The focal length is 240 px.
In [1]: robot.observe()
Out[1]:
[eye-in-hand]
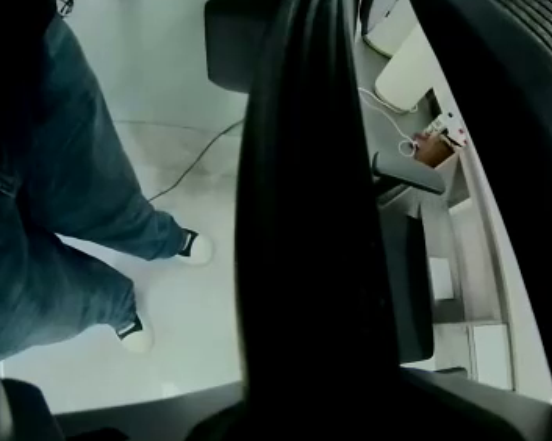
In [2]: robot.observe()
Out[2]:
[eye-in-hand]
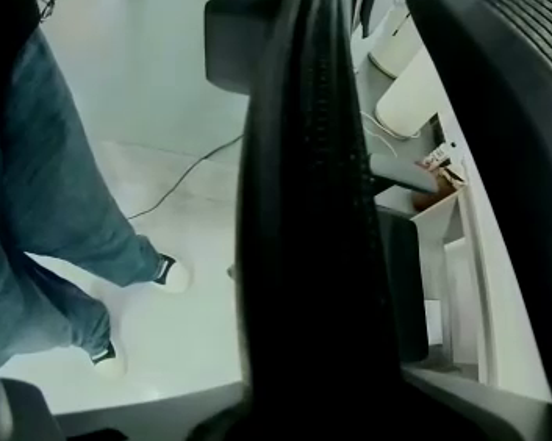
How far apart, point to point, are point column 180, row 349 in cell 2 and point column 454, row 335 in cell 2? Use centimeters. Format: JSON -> {"value_cm": 121.0}
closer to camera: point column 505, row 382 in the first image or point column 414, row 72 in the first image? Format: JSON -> {"value": "point column 505, row 382 in the first image"}
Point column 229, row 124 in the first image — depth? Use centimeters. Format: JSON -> {"value_cm": 98.0}
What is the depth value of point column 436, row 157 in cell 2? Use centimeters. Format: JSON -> {"value_cm": 108.5}
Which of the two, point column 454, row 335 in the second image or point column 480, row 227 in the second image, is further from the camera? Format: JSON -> {"value": "point column 454, row 335 in the second image"}
